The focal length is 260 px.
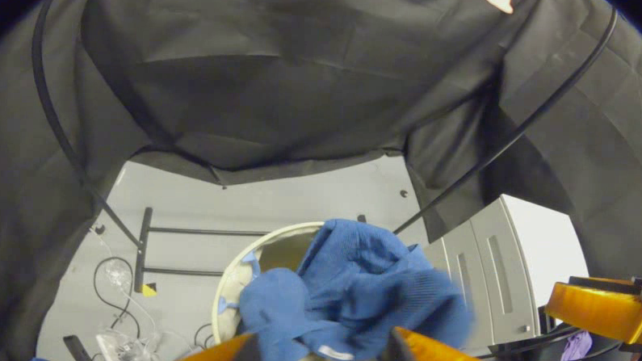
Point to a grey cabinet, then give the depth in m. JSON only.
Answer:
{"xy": [488, 267], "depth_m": 0.491}

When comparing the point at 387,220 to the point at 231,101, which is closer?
the point at 231,101

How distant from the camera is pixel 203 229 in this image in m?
0.793

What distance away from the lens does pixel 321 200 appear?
104.9cm

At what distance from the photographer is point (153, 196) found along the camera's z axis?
0.809 metres

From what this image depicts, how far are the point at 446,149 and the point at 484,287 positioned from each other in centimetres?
96.9

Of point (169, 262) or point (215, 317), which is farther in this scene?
point (169, 262)

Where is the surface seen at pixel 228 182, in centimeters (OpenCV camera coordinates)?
(-35.5, 0.5, 95.0)

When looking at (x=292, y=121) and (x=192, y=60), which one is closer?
(x=192, y=60)

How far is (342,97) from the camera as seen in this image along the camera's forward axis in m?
0.879

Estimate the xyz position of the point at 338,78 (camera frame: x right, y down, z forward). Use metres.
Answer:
(0.060, -0.395, 0.813)

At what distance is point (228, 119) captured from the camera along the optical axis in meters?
0.850

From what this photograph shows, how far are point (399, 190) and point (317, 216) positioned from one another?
0.500m

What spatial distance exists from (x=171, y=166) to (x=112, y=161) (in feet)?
0.867

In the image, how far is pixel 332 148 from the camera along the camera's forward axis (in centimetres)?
110.0

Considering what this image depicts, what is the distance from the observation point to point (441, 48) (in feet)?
2.501

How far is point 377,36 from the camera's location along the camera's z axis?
705mm

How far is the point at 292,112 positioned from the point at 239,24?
1.330 feet
